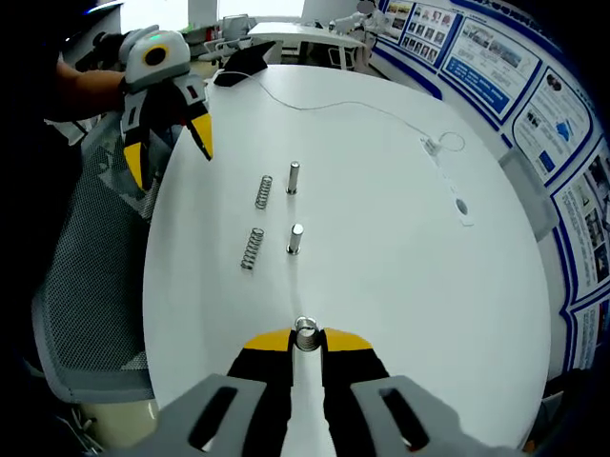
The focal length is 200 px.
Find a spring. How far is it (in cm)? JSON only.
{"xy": [254, 240], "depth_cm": 25.2}
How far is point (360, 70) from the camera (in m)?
1.883
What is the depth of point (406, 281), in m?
0.259
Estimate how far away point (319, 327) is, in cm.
21.8
